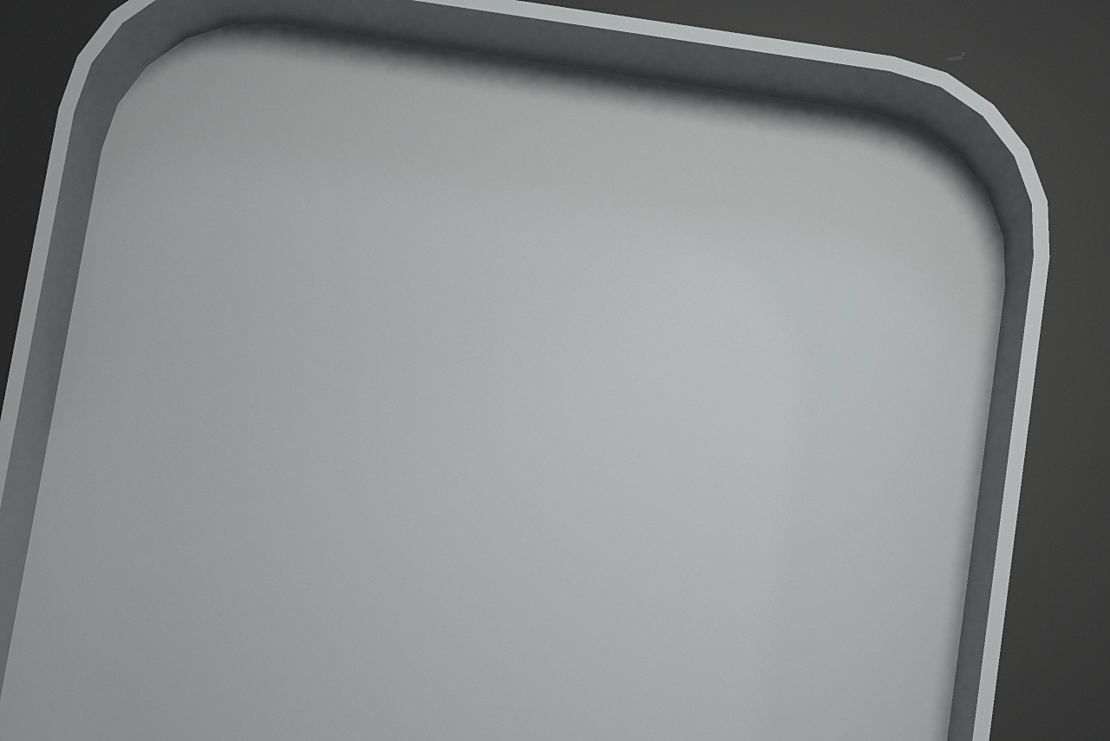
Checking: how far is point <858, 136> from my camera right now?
Roughly 533 mm

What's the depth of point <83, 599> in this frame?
Roughly 518 mm

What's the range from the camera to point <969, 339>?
Roughly 527 mm

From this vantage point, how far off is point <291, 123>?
Roughly 533 mm

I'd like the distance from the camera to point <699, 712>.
Roughly 515 mm

